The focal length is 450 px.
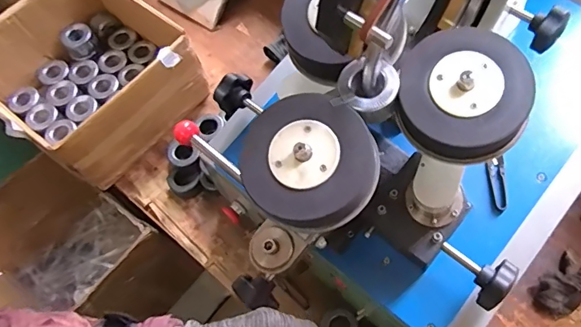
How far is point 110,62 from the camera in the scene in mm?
1036

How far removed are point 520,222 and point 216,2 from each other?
82.2cm

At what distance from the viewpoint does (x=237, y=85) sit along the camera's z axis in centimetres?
68.7

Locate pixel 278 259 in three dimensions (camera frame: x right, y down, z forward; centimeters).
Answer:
(-1.2, 11.2, 53.0)

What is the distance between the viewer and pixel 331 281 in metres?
0.704

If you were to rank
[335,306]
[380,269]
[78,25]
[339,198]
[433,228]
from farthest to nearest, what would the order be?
1. [78,25]
2. [335,306]
3. [380,269]
4. [433,228]
5. [339,198]

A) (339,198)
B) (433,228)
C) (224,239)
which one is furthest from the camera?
(224,239)

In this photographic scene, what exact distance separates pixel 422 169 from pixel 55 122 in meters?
0.779

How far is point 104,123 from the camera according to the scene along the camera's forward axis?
0.828 meters

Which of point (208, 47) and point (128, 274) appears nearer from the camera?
point (128, 274)

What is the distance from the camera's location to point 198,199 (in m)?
0.909

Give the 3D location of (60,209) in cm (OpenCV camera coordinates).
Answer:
(-51.6, 10.6, 110.4)

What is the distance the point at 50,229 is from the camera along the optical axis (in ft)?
3.645

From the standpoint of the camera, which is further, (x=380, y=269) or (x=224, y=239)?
(x=224, y=239)

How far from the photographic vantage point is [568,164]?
584 mm

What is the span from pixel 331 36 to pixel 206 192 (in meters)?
0.556

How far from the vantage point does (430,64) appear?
17.43 inches

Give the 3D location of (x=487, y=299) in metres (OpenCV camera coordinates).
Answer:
(0.238, 0.165, 0.513)

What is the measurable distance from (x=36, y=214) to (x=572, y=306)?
1097mm

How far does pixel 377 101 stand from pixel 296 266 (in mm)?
385

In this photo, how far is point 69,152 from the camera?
32.12 inches

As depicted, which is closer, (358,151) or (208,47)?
(358,151)

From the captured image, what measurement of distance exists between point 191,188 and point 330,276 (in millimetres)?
339
